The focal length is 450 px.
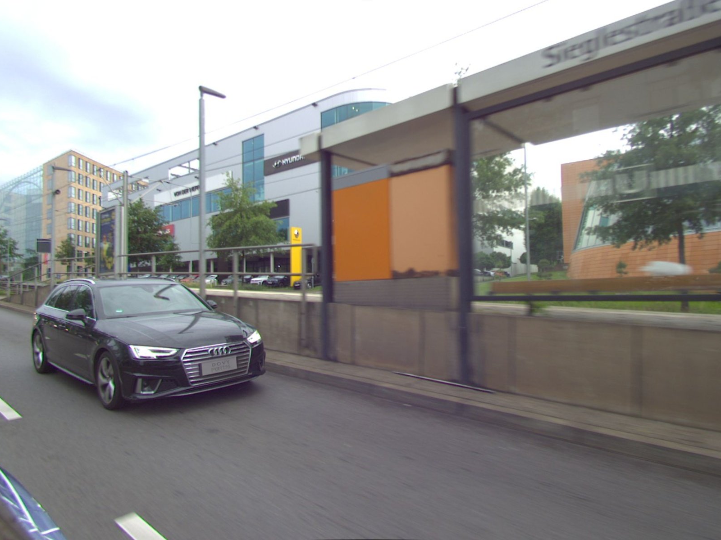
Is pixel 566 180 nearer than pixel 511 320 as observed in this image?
Yes

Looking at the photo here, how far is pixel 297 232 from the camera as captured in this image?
4974 cm

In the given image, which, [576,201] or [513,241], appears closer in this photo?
[576,201]

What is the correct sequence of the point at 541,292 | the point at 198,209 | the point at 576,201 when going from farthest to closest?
the point at 198,209 > the point at 541,292 > the point at 576,201

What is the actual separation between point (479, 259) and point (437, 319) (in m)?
0.89

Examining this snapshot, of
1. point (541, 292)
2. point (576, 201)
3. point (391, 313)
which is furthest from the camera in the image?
point (391, 313)

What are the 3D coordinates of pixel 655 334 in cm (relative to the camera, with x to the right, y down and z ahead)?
(262, 56, 393)

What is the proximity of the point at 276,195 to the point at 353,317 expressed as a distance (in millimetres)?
52592

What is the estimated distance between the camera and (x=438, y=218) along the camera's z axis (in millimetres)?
5538

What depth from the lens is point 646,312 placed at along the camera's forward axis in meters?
5.43

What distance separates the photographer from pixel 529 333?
4691 millimetres

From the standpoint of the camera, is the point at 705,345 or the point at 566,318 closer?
the point at 705,345

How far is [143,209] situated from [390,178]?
6233cm

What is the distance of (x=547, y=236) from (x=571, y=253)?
0.29 meters

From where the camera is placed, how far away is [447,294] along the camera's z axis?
5.41 metres

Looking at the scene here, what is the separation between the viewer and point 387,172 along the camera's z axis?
6.12m

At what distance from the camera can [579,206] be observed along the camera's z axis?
4450 millimetres

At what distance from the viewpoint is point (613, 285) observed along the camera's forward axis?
428cm

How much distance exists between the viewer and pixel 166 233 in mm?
61971

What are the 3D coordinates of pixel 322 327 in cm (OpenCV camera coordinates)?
(-57, 85, 680)

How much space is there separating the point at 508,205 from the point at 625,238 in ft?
65.6

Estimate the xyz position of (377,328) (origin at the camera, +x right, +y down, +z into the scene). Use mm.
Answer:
(241, 769, 6092)

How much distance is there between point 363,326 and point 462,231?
1971 mm
